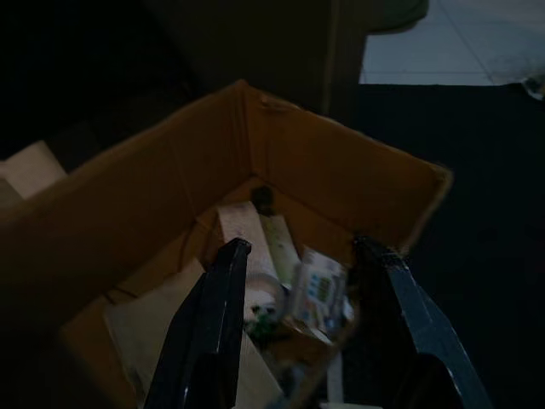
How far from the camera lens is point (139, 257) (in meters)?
0.50

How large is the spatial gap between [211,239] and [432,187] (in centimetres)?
31.7

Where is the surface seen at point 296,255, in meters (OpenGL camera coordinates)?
(0.028, -0.073, -0.487)

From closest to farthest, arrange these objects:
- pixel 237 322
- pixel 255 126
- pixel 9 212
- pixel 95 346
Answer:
pixel 237 322, pixel 9 212, pixel 95 346, pixel 255 126

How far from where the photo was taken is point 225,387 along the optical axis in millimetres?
74

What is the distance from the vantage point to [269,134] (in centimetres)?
52.6

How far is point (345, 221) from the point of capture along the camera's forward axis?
54.0 cm

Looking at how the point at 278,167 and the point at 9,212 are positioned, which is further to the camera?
the point at 278,167

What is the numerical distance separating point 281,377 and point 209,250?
0.676 feet

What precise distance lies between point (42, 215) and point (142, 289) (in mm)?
175

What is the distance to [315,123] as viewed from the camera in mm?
459

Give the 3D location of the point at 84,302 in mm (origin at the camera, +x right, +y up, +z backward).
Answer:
(-252, -132, -454)

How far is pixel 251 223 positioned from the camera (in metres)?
0.50

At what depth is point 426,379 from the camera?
0.07 m

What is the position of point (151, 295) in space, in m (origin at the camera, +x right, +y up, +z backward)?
(-0.166, -0.122, -0.458)

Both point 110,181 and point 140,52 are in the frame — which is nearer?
point 110,181

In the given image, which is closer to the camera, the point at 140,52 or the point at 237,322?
the point at 237,322

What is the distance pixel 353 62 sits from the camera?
567 mm

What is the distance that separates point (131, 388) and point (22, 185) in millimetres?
282

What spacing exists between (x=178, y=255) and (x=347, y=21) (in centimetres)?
43.1

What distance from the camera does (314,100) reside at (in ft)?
2.07

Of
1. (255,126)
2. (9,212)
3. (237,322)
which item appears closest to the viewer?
(237,322)

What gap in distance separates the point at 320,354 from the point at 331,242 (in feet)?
0.56
